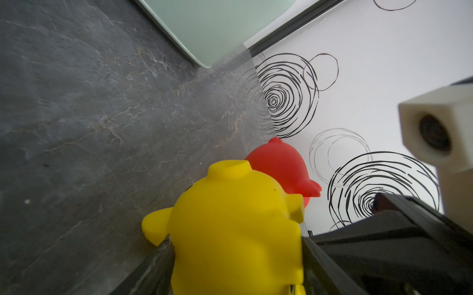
Q1. Sideways distance, fingertips to the red piggy bank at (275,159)? [m]
A1. 0.058 m to the right

Q2. In gripper-forward terms, how far away is the red piggy bank from the tips? [m]
A2. 0.145 m

